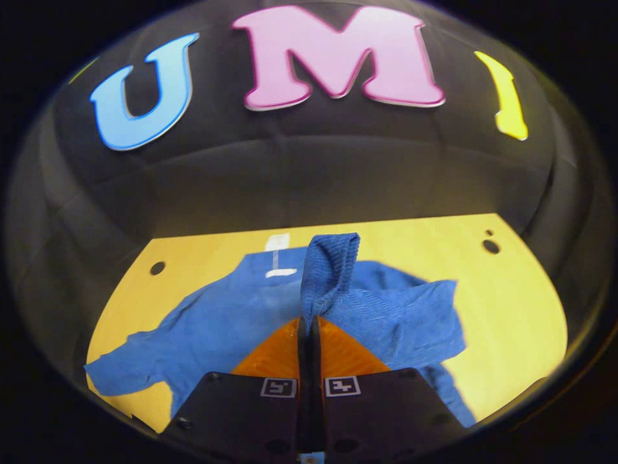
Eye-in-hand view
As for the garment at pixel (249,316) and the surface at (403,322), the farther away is the garment at pixel (249,316).
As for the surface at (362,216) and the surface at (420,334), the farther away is the surface at (362,216).
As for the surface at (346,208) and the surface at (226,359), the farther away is the surface at (346,208).
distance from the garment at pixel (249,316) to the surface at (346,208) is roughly 33 cm
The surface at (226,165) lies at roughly 36 cm from the camera.
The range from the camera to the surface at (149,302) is 32 cm.
